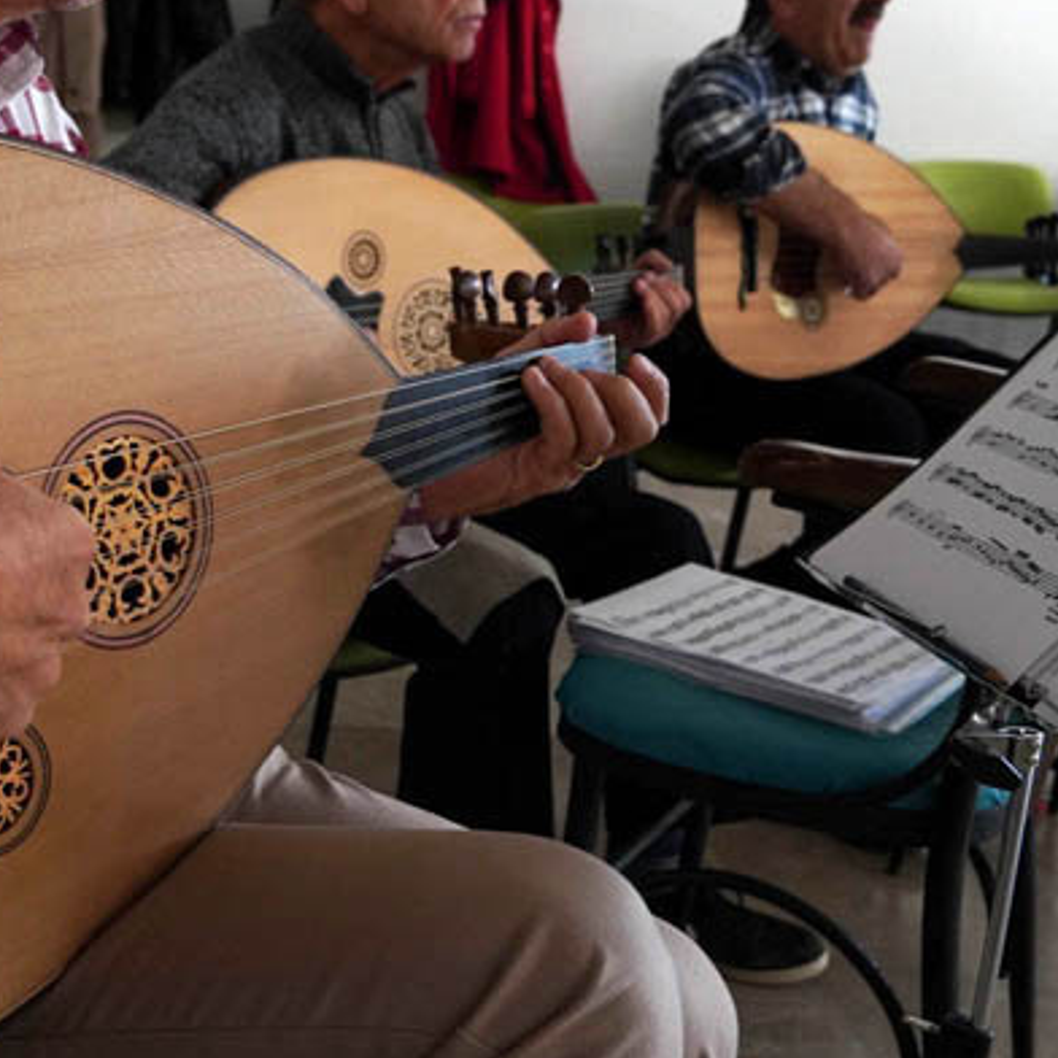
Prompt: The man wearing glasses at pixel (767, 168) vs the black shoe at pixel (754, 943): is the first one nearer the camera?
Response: No

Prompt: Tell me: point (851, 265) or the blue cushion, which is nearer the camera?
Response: The blue cushion

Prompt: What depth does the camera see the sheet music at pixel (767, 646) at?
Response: 1.54 meters

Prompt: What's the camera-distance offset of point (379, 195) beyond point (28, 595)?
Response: 0.97 meters

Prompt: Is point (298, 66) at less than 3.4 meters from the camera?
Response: Yes

